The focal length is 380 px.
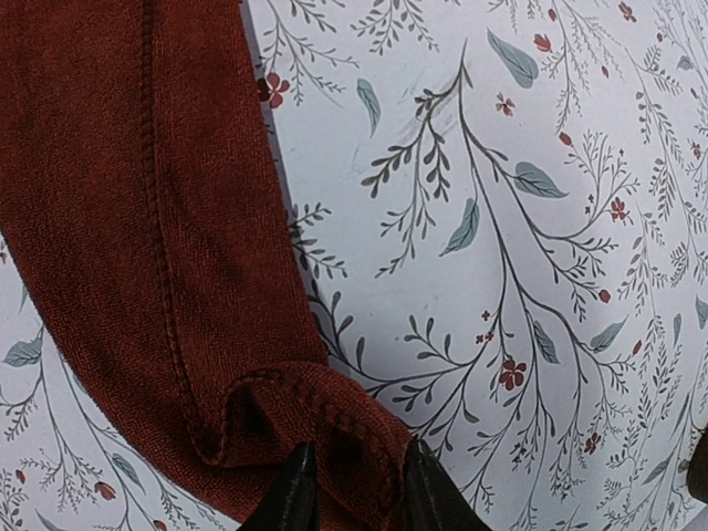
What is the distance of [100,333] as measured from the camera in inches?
4.33

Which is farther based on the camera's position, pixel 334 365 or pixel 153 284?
pixel 334 365

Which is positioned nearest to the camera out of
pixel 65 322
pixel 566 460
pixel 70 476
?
pixel 65 322

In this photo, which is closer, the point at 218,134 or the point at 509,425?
the point at 218,134

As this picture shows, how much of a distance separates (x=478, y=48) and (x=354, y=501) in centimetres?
19.2

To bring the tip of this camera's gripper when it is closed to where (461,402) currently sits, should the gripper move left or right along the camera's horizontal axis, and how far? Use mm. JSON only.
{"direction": "right", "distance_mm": 46}

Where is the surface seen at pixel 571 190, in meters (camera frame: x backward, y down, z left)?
(-0.161, -0.035, -0.105)

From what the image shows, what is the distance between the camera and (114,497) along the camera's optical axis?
0.13m

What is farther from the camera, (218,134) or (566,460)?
(566,460)

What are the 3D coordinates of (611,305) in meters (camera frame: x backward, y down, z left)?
(-0.171, 0.023, -0.138)

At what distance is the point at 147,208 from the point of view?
0.12 meters

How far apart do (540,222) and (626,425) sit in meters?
0.15

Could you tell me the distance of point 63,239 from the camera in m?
0.11

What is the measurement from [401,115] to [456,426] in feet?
0.45

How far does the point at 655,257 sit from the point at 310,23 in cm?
22.5

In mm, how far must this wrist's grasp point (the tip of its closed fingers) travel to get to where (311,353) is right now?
48

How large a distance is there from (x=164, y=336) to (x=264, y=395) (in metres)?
0.04

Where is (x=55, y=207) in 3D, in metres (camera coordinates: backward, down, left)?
(-0.108, -0.021, 0.111)

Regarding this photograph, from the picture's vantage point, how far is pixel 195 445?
112 mm

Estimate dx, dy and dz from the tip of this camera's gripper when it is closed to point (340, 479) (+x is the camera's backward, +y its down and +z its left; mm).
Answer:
(-14, 17, 7)

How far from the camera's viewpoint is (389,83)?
14.2 cm

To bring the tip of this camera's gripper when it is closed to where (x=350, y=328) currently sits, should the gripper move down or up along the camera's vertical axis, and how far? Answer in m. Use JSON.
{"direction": "up", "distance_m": 0.027}

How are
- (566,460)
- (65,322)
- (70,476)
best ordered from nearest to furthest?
1. (65,322)
2. (70,476)
3. (566,460)

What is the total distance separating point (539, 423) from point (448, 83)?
6.72 inches

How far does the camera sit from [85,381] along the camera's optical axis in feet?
0.33

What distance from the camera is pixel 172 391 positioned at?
0.12 metres

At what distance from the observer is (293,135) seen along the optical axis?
0.14 meters
